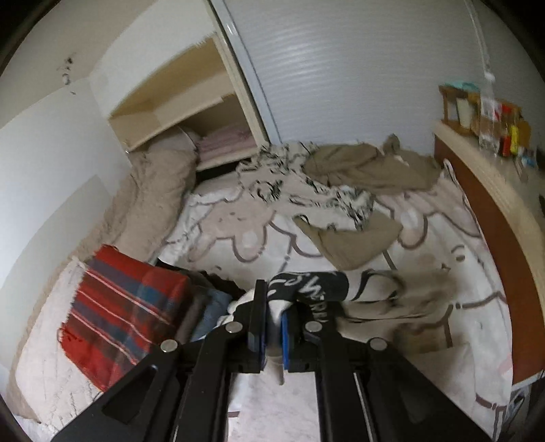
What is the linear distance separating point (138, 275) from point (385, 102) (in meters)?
0.823

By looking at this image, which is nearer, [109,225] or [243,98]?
[243,98]

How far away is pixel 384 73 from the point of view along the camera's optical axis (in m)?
0.455

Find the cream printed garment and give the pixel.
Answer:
[391, 302]

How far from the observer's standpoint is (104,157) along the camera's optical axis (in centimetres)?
82.2

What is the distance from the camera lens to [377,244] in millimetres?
425

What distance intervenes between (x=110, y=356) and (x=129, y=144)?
3.835 feet

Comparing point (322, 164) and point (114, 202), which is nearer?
point (322, 164)

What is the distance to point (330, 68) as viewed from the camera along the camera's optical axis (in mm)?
506

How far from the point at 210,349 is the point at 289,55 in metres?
0.776

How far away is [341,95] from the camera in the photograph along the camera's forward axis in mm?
563

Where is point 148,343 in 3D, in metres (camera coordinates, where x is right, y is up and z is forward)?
(-0.177, -0.163, 0.235)

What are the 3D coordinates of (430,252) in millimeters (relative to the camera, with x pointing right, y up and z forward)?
(344, -44, 351)

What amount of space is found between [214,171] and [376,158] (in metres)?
0.733

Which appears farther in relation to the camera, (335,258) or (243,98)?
(243,98)

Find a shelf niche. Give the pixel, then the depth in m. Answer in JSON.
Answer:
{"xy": [189, 112], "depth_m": 0.746}

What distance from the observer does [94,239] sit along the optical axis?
0.716m

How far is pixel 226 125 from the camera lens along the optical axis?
1.044m

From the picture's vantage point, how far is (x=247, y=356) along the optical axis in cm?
6.6
